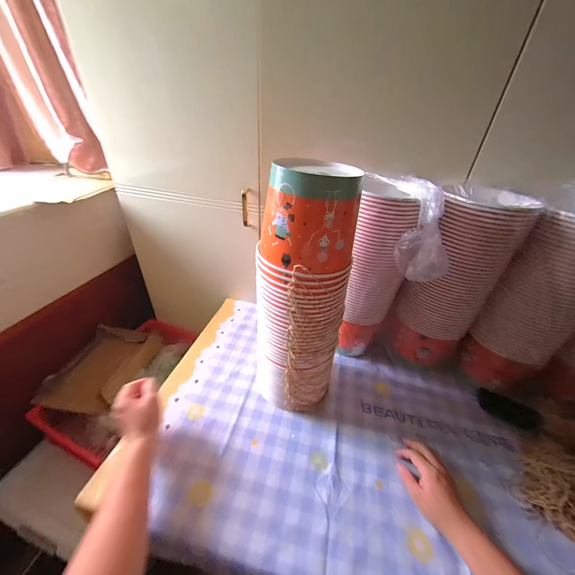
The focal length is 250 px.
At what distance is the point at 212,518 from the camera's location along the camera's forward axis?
40.1 centimetres

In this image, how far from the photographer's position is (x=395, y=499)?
0.438 metres

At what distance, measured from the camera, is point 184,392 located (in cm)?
57.9

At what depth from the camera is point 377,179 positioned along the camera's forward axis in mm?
509

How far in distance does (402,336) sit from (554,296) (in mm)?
301

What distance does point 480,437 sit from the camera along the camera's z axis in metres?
0.566

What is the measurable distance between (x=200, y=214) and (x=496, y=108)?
80.9cm

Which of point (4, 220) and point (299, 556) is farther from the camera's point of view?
point (4, 220)

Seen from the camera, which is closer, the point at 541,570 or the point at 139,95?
the point at 541,570

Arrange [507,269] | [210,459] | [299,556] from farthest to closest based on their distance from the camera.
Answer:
[507,269]
[210,459]
[299,556]

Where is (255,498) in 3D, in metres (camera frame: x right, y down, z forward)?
(-0.053, 0.353, 0.425)

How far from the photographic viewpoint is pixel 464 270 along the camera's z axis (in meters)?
0.534

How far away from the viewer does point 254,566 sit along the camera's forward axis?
0.363m

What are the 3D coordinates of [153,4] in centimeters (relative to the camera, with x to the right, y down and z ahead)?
(-28.4, -59.7, 53.5)

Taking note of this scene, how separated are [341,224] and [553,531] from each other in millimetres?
626

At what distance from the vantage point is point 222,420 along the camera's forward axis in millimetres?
530

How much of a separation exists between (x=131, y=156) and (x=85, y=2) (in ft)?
0.981

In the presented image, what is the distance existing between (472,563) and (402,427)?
0.699 ft

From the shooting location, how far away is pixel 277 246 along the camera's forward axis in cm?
36.6

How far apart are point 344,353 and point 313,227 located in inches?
17.98

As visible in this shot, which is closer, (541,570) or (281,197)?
(281,197)

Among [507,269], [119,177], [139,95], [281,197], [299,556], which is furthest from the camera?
[119,177]

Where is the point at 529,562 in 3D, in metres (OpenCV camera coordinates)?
(0.389, 0.441, 0.407)
